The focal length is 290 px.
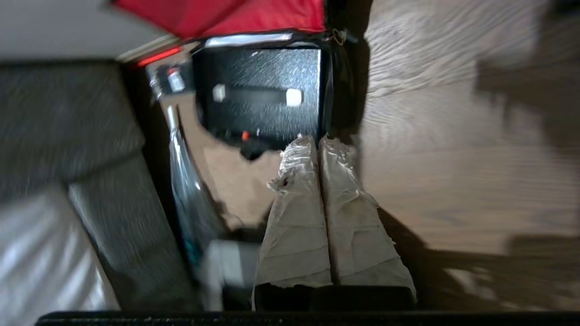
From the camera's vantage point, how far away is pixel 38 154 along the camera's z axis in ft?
2.016

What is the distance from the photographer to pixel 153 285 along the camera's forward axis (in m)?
0.842

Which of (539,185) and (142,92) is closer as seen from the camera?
(539,185)

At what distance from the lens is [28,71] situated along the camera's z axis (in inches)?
24.24

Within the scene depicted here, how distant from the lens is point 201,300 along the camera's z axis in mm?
987

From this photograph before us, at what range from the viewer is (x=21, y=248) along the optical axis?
605 millimetres

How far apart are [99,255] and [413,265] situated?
2.534ft

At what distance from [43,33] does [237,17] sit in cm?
34.6

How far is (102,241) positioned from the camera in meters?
0.734

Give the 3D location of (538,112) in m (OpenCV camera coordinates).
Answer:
(0.423, -0.090, 0.496)

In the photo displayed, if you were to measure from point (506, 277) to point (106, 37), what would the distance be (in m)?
0.983

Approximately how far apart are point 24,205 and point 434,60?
0.881 metres

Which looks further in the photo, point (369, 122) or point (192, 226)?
point (192, 226)

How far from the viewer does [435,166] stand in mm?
601

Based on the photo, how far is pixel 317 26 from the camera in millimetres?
462

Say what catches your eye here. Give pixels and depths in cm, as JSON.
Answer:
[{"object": "bag", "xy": [337, 91], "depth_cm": 50.6}]

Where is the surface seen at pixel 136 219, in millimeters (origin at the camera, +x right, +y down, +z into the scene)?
(-433, 153, 814)

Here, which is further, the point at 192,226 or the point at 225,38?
the point at 192,226
